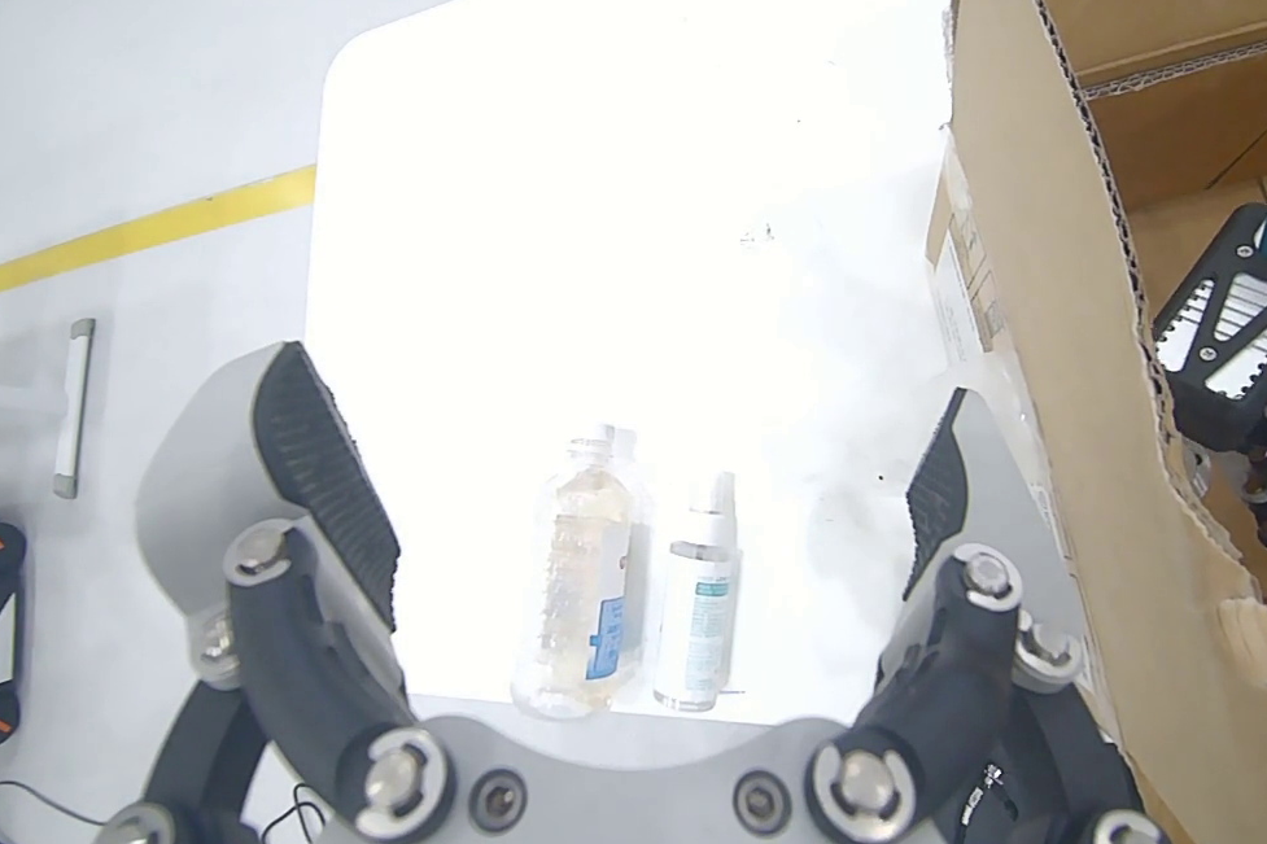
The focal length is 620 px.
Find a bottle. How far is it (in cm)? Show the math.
Pixel: (573, 622)
Opposite edges: (558, 718), (611, 427)
Size in pixels = √((611 - 558)² + (718 - 427)²) = 296 px
Real size ≈ 17.8 cm
Depth = focal length · real size / size in pixels = 620 · 17.8 / 296 = 37.3 cm
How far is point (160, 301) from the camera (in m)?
1.538
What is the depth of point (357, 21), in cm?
139.8
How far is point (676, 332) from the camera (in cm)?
42.3
